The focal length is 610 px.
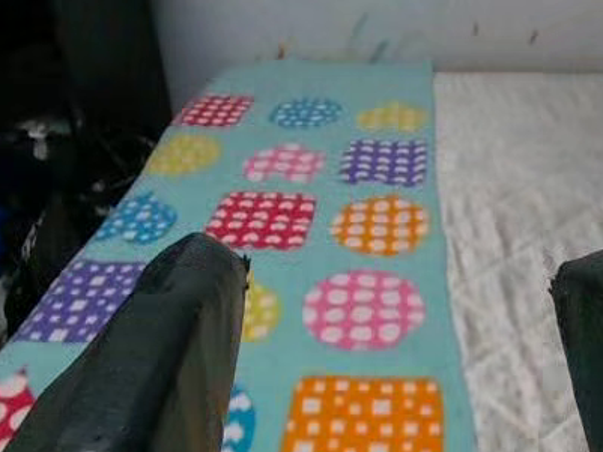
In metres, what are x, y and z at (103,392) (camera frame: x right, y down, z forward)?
(-0.019, 0.016, 0.062)

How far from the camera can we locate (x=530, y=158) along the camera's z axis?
0.929 meters

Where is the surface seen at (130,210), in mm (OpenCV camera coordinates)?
(-232, -20, 863)

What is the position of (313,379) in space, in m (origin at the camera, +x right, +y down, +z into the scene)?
(0.012, 0.145, 0.581)

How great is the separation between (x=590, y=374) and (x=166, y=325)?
0.200 ft

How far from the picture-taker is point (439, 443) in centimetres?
50.6

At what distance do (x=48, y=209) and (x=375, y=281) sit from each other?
0.543m

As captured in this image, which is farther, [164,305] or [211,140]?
[211,140]

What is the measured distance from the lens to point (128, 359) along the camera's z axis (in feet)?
0.216

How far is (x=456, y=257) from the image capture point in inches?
28.79

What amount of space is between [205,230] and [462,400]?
16.08 inches

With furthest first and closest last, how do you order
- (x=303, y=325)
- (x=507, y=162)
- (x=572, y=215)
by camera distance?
(x=507, y=162)
(x=572, y=215)
(x=303, y=325)

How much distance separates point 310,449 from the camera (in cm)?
51.5

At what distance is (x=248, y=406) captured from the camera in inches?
22.11

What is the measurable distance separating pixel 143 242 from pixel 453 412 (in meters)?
0.449

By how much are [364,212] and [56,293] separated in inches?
15.29

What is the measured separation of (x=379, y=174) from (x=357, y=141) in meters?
0.114

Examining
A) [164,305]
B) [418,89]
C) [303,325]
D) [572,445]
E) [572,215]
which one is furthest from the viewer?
[418,89]

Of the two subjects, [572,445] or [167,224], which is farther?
[167,224]

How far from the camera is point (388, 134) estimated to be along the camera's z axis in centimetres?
101.6

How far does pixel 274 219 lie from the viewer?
0.822 metres

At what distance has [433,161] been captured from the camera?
36.65 inches
